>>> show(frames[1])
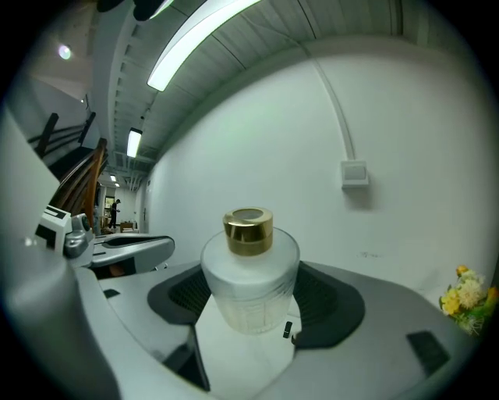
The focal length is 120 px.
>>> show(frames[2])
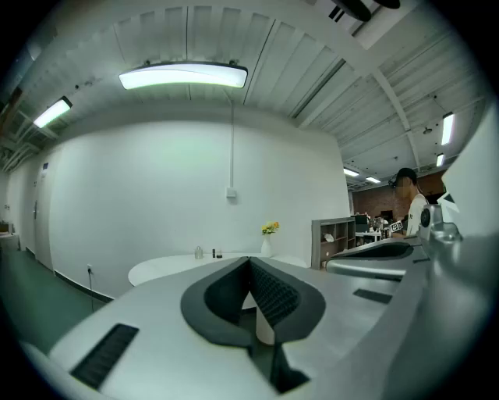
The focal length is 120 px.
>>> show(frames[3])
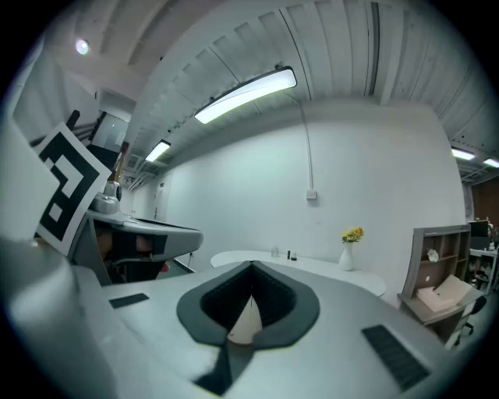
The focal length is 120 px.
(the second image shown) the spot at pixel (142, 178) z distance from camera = 93.0 cm
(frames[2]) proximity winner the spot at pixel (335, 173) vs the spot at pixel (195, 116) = the spot at pixel (195, 116)
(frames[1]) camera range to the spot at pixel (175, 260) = 106.7 cm
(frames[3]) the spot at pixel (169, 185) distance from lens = 267.5 cm
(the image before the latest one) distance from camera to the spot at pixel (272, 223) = 92.8 cm
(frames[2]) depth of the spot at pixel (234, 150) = 123.9 cm
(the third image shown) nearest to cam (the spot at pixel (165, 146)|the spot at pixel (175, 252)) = the spot at pixel (175, 252)
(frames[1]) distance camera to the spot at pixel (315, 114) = 41.6 cm
